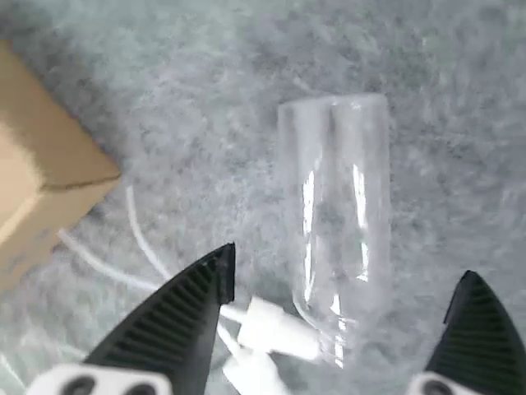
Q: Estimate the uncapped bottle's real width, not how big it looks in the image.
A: Roughly 4.9 centimeters
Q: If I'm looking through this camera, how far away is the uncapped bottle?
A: Roughly 17.6 centimeters
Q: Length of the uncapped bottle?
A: Roughly 13.2 centimeters
